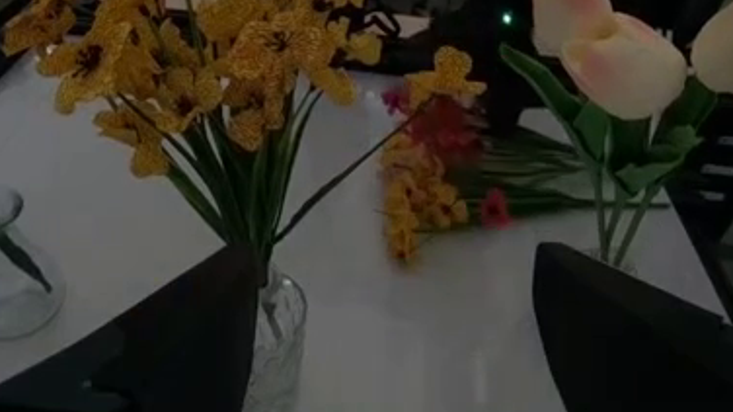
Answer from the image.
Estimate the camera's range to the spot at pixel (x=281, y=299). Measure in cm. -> Looks like 36.2 cm.
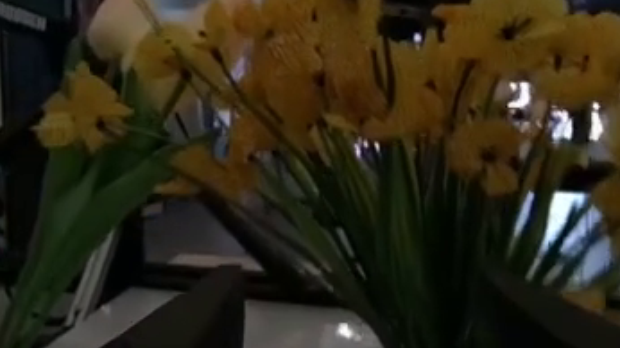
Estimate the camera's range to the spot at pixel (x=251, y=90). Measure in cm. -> Looks like 23.4 cm.
